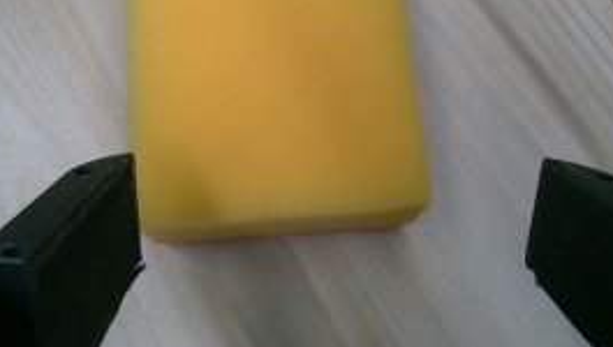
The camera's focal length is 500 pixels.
Query: depth from camera for pixel x=308, y=170
Measure in mm.
Result: Looks like 116mm.
Query: How far does pixel x=188, y=274 lie from the point of view of this shot? Measure in mm.
Result: Maybe 139mm.
Query: What is the depth value of the sponge at x=276, y=49? Measure in mm.
Result: Looks like 120mm.
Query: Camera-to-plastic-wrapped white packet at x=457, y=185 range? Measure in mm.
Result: I can't answer that: there isn't a plastic-wrapped white packet in the photo.
